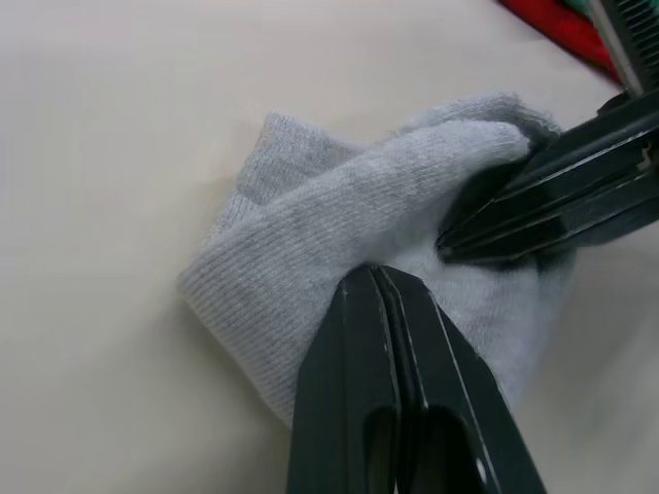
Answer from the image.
The camera depth at the spot at (439, 339) is 7 centimeters.
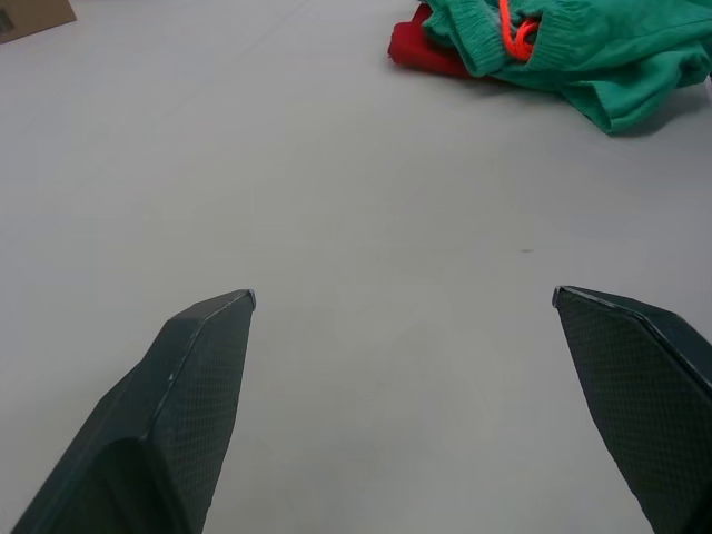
The camera depth at the spot at (594, 85) is 28 centimeters.
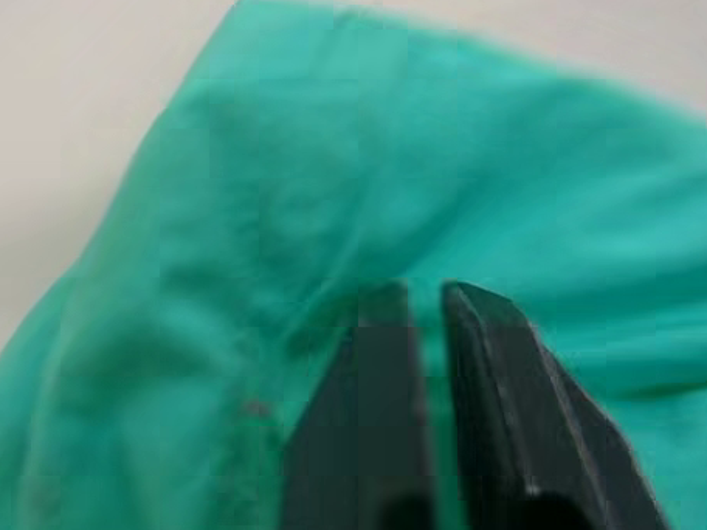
The camera depth at the spot at (295, 169) is 10 centimeters.
